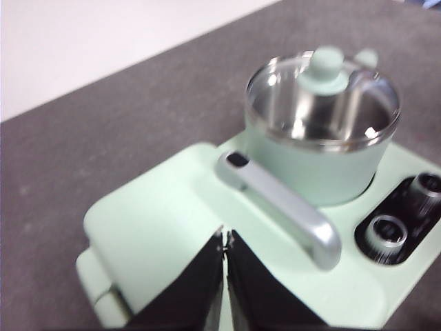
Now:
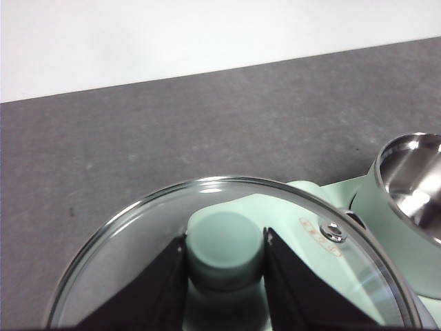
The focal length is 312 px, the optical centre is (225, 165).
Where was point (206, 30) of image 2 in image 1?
[68, 41]
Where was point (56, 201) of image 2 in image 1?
out of view
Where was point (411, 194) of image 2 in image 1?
[293, 126]
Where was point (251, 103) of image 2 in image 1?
[141, 98]
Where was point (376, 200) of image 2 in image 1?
[254, 136]
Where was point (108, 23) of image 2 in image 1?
out of view
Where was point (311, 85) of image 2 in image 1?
[194, 65]
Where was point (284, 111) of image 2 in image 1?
[175, 96]
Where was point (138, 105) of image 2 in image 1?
[21, 137]
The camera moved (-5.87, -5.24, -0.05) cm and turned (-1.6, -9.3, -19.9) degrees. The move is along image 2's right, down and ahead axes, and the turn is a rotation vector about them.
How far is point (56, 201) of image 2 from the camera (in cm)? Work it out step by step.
Same point in image 1: out of view, so can't triangulate
Depth by eye ~ 43.3 cm
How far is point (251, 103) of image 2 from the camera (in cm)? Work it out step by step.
Same point in image 1: (141, 98)
Lens distortion: small
Corrected for the turn = (141, 98) rotated by (1.6, 9.3, 19.9) degrees = (221, 75)
Shift in x = 221 - 251 = -30 px
Pixels from centre = 221 - 225 = -4 px
Depth = (focal length * move right - pixels from centre * move ahead) / shift = (312 * (-5.87) - (-4) * (-0.05)) / (-30) = (-1831.44 - 0.2) / (-30) = -1831.64 / (-30) = 61.1 cm
